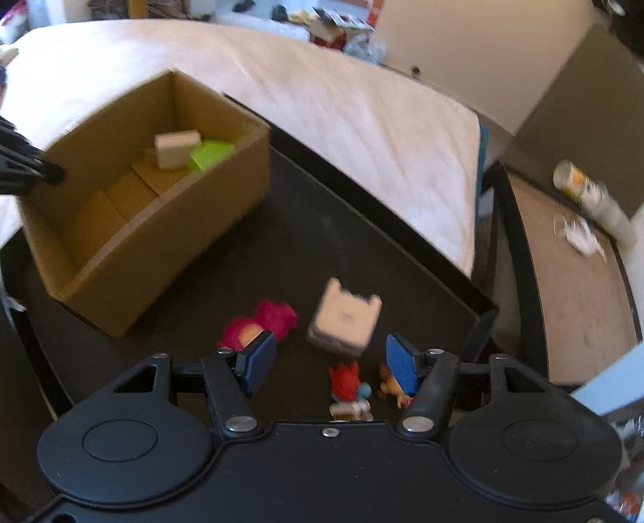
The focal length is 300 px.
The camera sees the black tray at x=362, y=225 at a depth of 287 millimeters.
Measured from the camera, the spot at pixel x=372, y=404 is 216 millimeters away.
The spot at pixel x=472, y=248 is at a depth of 299 millimeters.
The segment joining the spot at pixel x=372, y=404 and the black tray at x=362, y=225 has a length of 164 millimeters.
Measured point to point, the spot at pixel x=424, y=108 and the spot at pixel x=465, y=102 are 1049 millimeters apart.
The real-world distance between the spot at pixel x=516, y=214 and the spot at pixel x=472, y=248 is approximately 112 millimeters.
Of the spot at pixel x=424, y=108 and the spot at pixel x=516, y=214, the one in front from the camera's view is the spot at pixel x=516, y=214.
